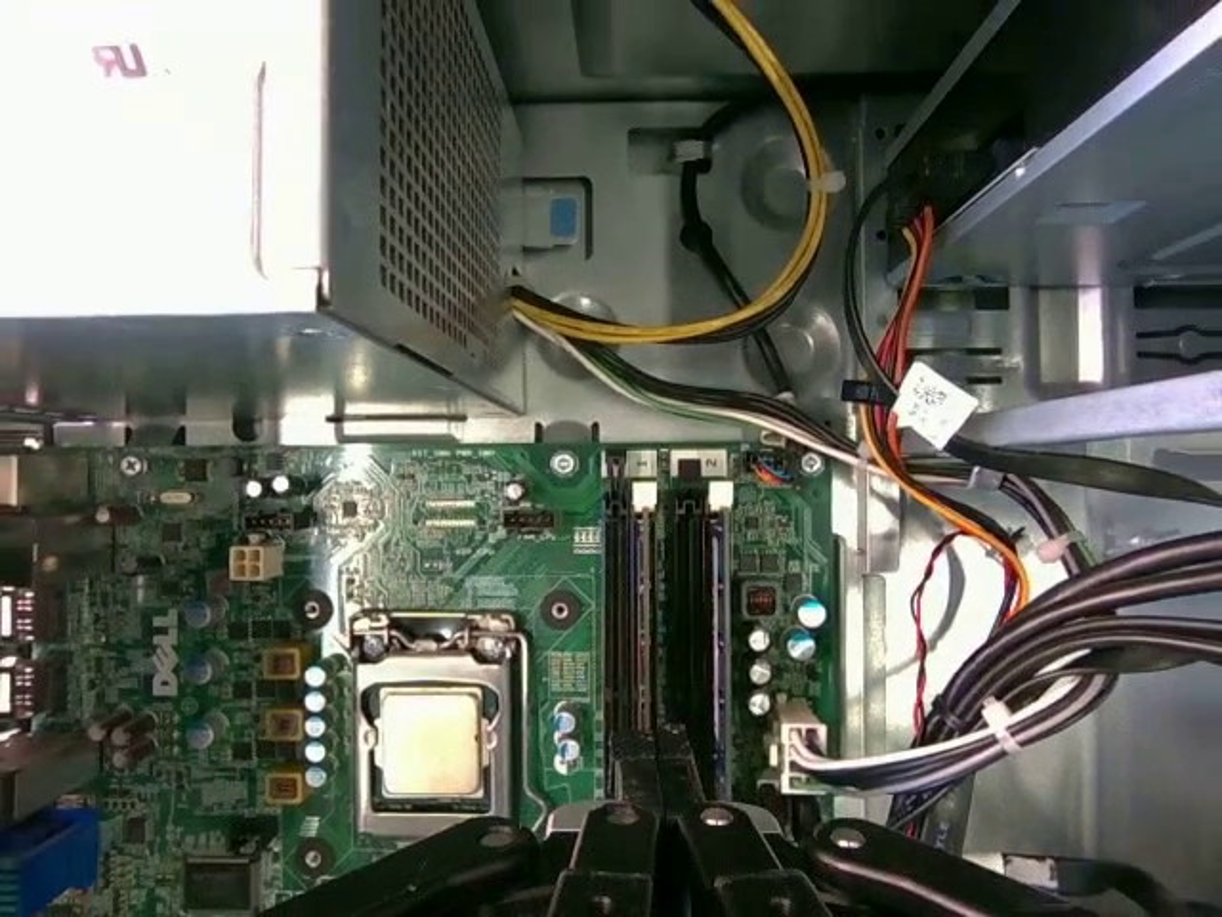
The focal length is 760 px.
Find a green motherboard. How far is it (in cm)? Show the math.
Pixel: (260, 648)
Edge pixels: (63, 683), (834, 674)
Size in the image = √((834 - 63)² + (683 - 674)²) = 771 px
True size ≈ 23.3 cm
Depth = focal length × true size / size in the image = 760 × 23.3 / 771 = 23.0 cm
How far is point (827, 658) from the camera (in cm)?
22.0
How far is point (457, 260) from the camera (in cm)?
15.0
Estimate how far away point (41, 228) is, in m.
0.09
